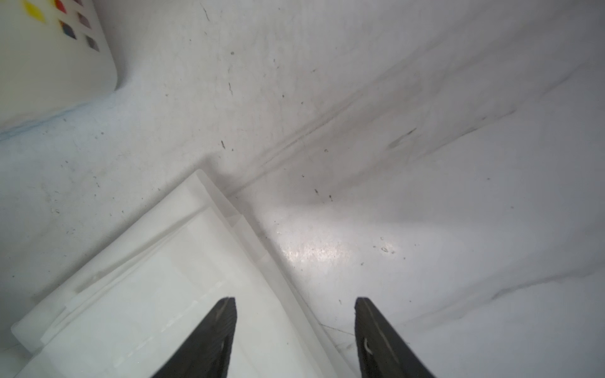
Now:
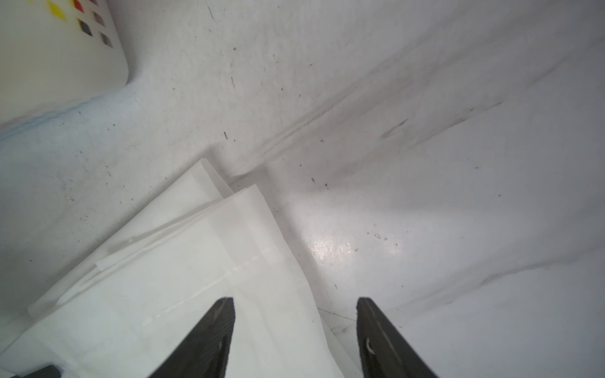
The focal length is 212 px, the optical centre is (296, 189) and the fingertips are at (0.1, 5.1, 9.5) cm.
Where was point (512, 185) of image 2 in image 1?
[523, 197]
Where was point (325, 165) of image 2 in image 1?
[329, 176]
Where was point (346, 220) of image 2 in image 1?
[351, 233]
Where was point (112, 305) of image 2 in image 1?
[102, 325]
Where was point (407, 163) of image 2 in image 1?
[415, 173]
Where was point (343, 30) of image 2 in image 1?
[348, 33]
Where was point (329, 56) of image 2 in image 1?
[333, 62]
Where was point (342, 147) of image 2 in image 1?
[347, 157]
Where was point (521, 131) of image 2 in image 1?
[533, 142]
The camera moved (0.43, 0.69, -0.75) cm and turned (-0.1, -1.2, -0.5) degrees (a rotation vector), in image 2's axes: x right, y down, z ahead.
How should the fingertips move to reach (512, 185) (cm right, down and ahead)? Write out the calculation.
In image 1: (523, 197)
Lens distortion: small
Without the rotation = (523, 197) rotated by (0.1, 1.2, 0.5) degrees = (533, 199)
Shift in x = 533 - 512 = 21 px
Pixels from centre = 533 - 296 = 237 px
Depth = (focal length * move right - pixels from centre * move ahead) / shift = (212 * 0.43 - 237 * (-0.75)) / 21 = (91.16 - (-177.75)) / 21 = 268.91 / 21 = 12.8 cm
Right of the camera = (x - centre x) * depth / focal length = (512 - 296) * 12.8 / 212 = 13.0 cm
Down from the camera = (y - centre y) * depth / focal length = (185 - 189) * 12.8 / 212 = -0.2 cm
From the fingertips = (right, down, depth) - fingertips = (13.0, -0.2, 12.8) - (0.1, 5.1, 9.5) = (12.9, -5.3, 3.3) cm
Between the fingers? no
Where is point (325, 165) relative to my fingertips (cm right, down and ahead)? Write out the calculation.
In image 1: (329, 176)
Lens distortion: small, but non-square pixels can throw off triangulation
Depth: about 13.7 cm
Right of the camera: about 1.8 cm
Down from the camera: about -1.4 cm
From the fingertips = (right, down, depth) - fingertips = (1.8, -1.4, 13.7) - (0.1, 5.1, 9.5) = (1.7, -6.5, 4.2) cm
Between the fingers? no
